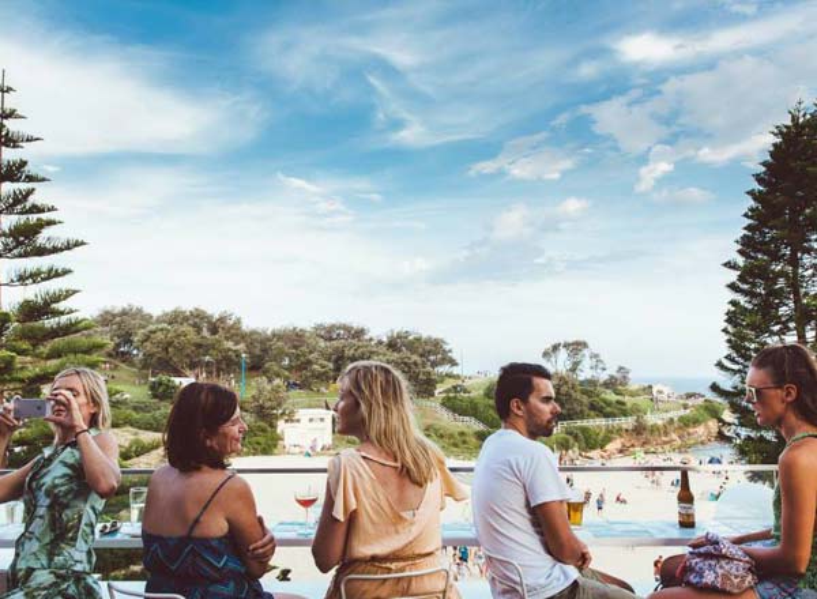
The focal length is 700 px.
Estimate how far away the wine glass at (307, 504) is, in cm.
270.7
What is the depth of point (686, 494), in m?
2.891
